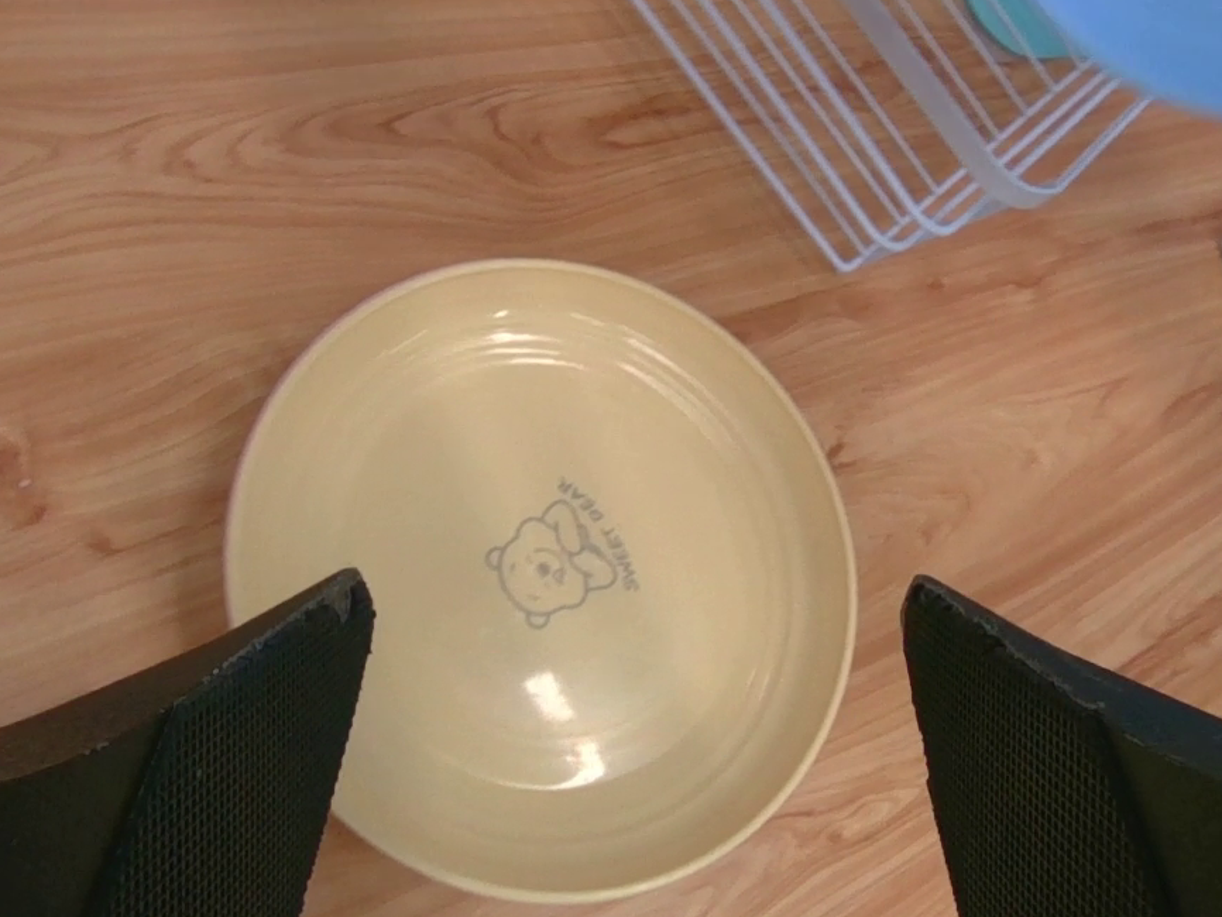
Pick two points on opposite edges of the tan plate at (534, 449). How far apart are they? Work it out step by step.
Actual span: about 19.8 cm
Edge pixels: (395, 288), (701, 865)
Span in pixels = sqrt((701 - 395)^2 + (865 - 288)^2) = 653 px
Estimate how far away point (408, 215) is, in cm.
32.6
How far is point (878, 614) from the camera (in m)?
0.365
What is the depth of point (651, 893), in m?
0.302
